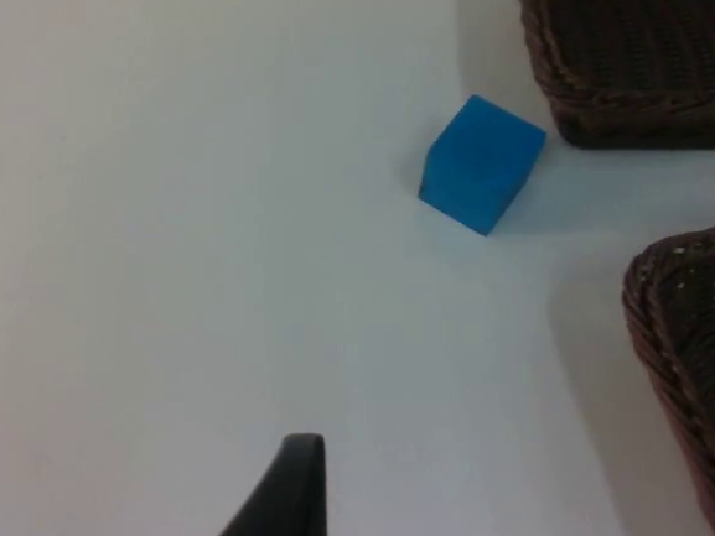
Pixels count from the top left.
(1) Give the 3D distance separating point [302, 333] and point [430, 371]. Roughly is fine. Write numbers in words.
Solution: seven centimetres
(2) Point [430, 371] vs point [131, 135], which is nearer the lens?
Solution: point [430, 371]
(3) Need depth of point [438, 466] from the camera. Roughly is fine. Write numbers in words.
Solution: thirty-nine centimetres
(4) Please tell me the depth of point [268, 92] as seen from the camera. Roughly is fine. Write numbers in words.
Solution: fifty centimetres
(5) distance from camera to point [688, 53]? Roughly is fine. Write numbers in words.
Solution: fifty centimetres
